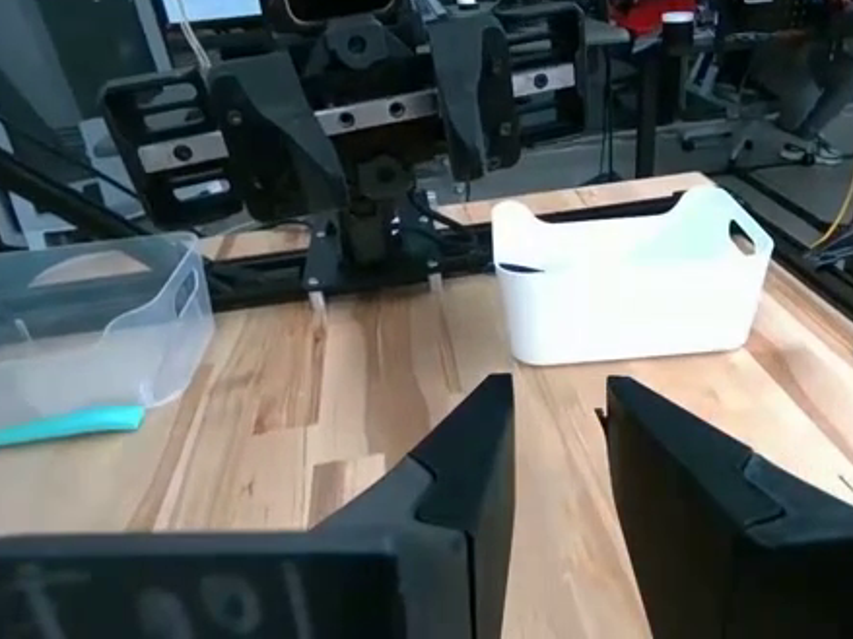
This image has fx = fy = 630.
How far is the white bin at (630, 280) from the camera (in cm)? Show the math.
True size ≈ 18.6 cm
Edge pixels: (500, 288), (770, 259)
Size in the image = √((770 − 500)² + (288 − 259)²) = 272 px
Depth = focal length × true size / size in the image = 630 × 18.6 / 272 = 43.1 cm
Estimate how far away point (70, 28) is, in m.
1.572
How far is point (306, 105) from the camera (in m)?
0.214
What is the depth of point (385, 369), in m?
0.474
